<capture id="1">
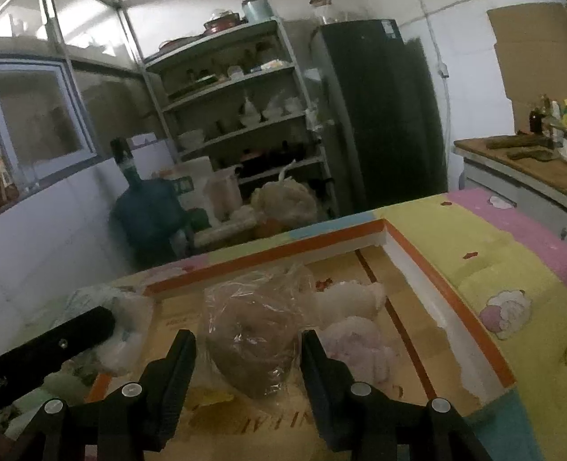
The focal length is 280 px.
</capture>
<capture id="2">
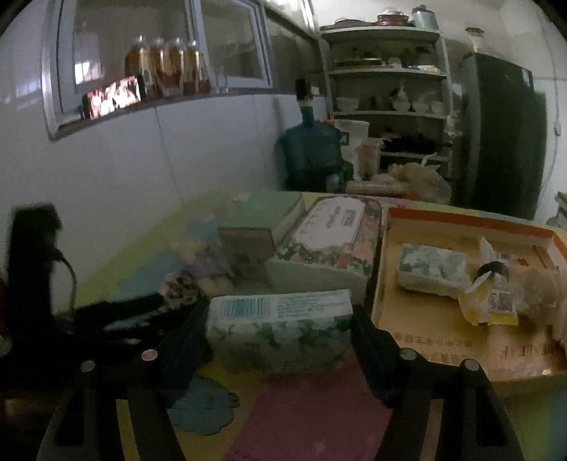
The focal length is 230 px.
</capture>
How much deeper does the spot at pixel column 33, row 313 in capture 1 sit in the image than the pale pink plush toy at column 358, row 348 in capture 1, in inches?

roughly 11.5 inches

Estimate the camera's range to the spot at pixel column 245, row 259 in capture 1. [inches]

roughly 12.0 inches

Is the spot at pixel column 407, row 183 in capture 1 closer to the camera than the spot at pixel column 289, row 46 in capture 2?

no

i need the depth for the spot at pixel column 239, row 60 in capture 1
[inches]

roughly 72.3 inches

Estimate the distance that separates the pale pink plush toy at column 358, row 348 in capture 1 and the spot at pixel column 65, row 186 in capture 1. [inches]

roughly 37.5 inches

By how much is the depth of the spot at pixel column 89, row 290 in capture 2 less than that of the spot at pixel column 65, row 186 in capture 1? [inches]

16.0 inches

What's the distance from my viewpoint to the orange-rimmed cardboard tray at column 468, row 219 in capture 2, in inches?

roughly 9.3 inches

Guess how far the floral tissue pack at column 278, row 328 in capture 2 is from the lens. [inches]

roughly 3.9 inches

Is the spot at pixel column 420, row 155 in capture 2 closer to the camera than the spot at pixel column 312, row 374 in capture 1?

no

